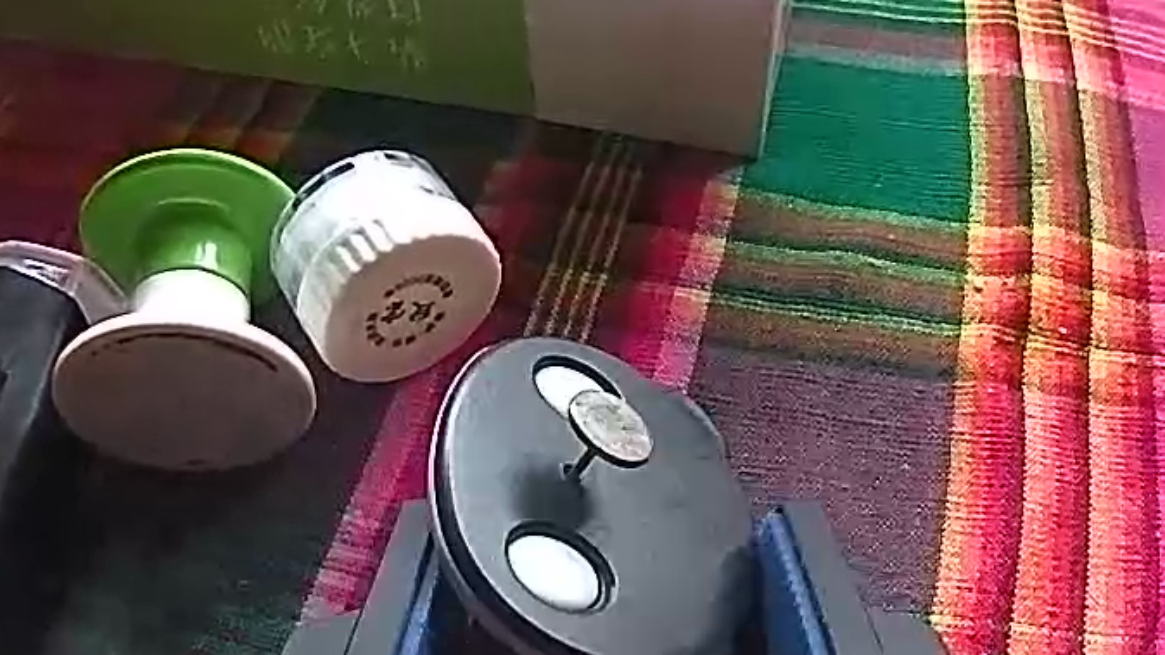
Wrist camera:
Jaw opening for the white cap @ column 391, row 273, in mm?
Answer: Just about 26 millimetres.
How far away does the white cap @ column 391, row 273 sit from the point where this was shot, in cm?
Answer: It's roughly 13.2 centimetres from the lens.
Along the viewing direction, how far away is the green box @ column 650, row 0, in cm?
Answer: It's about 15.1 centimetres away.
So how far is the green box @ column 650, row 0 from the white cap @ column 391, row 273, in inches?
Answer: Around 2.2 inches, point to point.
